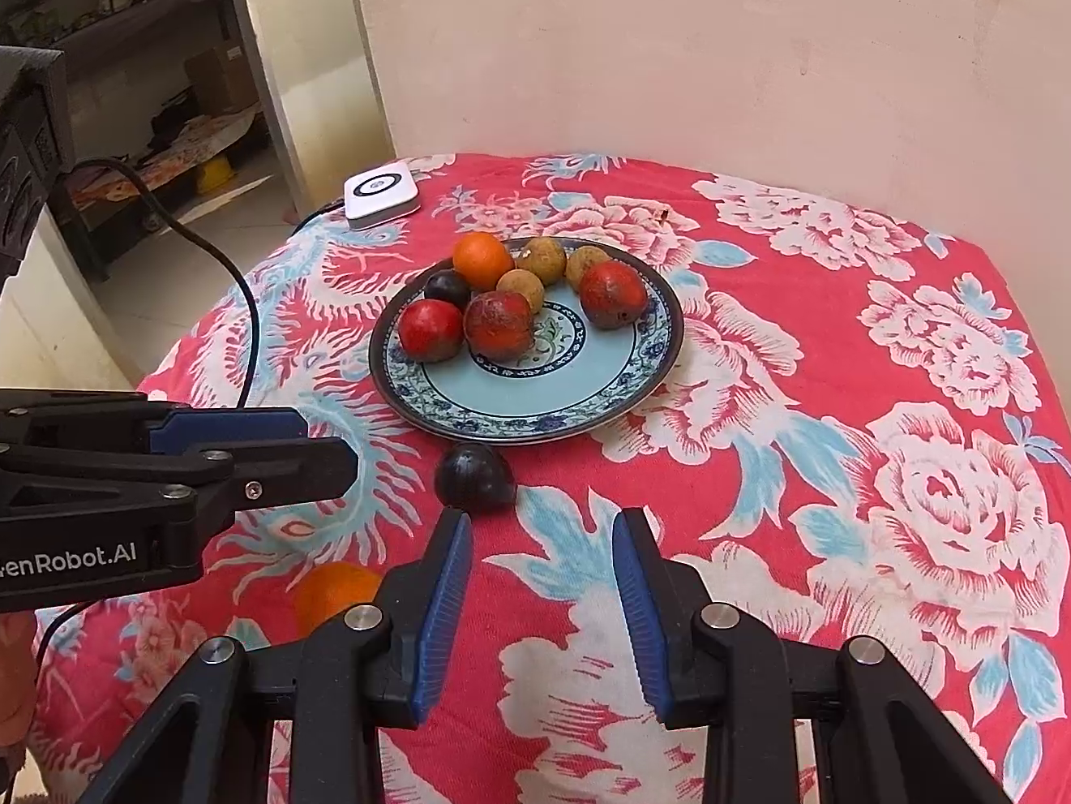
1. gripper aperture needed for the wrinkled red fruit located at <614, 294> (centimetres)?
Measured across, the wrinkled red fruit located at <614, 294> comes to 3 centimetres.
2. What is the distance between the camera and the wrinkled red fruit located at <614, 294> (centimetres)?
The estimated depth of the wrinkled red fruit located at <614, 294> from the camera is 22 centimetres.
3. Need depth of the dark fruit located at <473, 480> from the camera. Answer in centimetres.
The estimated depth of the dark fruit located at <473, 480> from the camera is 17 centimetres.
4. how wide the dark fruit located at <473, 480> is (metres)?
The dark fruit located at <473, 480> is approximately 0.03 metres in width.
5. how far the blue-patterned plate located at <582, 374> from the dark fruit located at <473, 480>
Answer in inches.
A string stretched from the blue-patterned plate located at <582, 374> to the dark fruit located at <473, 480> would measure 3 inches.
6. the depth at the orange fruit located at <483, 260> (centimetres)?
The orange fruit located at <483, 260> has a depth from the camera of 25 centimetres.
